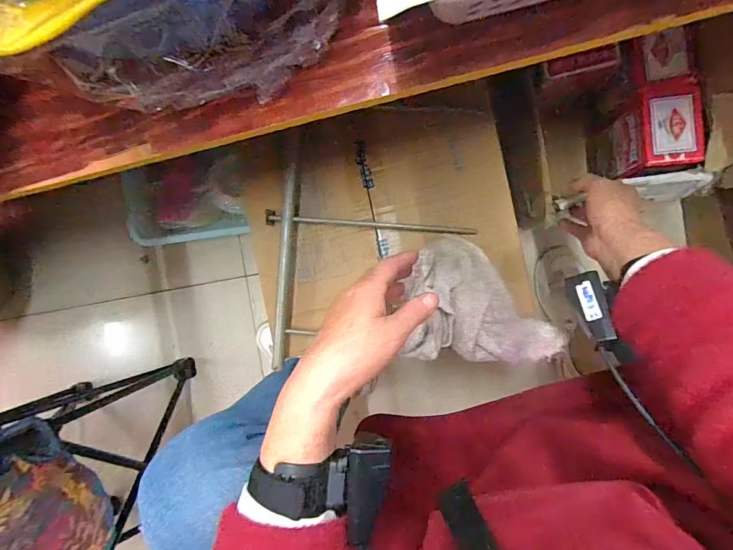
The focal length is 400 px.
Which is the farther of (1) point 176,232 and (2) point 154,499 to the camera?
(1) point 176,232

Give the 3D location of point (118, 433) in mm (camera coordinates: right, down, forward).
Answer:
(-505, 323, 819)

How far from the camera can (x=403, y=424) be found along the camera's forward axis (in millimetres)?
500

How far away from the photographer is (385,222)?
49.7 centimetres

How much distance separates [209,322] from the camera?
0.837 m

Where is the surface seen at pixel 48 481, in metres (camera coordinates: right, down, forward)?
(-0.484, 0.315, 0.613)

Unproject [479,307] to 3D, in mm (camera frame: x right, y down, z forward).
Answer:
(120, 35, 429)

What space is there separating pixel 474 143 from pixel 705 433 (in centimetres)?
35.1

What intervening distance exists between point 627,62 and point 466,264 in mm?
325

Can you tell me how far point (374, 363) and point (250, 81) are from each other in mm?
208

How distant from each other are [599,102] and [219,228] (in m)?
0.661

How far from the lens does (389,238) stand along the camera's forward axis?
1.622 ft

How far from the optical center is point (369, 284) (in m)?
0.320

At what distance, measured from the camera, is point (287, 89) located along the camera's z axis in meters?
0.272

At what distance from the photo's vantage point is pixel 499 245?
18.79 inches

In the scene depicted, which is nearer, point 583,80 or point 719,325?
point 719,325

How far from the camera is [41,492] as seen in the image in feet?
2.074

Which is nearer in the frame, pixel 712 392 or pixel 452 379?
pixel 712 392

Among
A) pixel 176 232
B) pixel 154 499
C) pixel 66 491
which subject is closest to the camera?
pixel 154 499

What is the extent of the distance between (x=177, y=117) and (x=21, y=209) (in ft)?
2.967

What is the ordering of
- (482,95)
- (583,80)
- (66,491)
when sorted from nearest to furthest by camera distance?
(482,95) < (583,80) < (66,491)

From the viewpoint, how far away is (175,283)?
813 mm

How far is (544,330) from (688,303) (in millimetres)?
185
